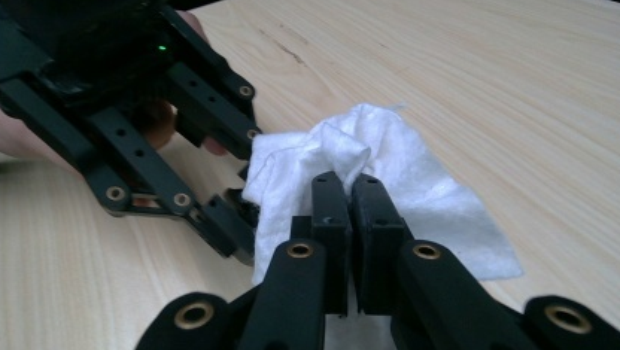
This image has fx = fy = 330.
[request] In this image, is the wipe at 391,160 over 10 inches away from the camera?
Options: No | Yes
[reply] No
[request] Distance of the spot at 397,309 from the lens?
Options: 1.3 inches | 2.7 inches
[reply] 2.7 inches
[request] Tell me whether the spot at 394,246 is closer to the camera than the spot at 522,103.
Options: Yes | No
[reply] Yes
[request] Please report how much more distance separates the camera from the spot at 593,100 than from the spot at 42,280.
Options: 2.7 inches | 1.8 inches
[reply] 2.7 inches
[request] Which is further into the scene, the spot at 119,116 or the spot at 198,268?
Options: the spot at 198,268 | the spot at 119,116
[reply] the spot at 198,268
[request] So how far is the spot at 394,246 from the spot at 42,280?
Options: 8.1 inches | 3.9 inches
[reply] 8.1 inches
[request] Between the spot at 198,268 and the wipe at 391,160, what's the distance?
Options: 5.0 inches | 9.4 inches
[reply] 5.0 inches
